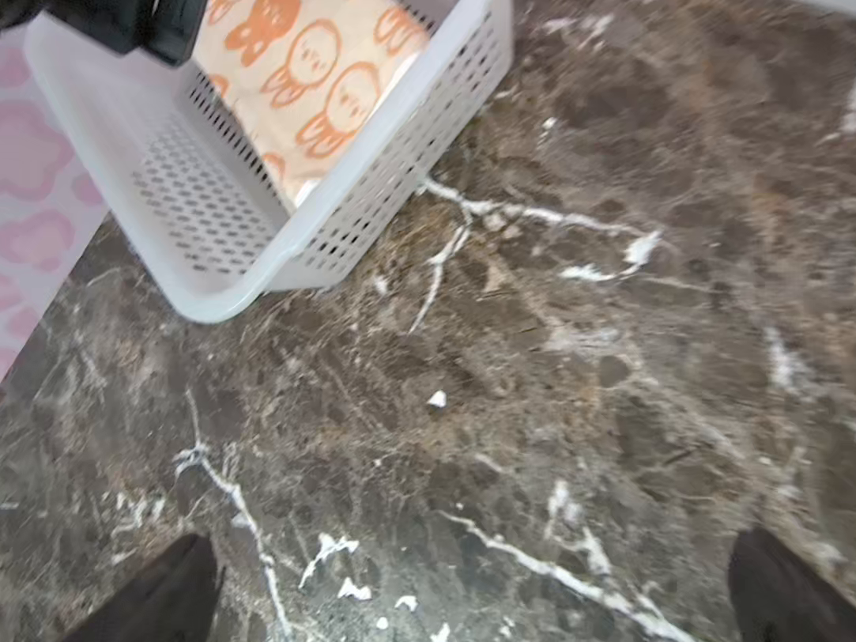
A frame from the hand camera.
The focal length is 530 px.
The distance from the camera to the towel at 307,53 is 36 centimetres.
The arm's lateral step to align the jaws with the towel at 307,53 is 11 centimetres to the left.
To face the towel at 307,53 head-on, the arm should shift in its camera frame up.
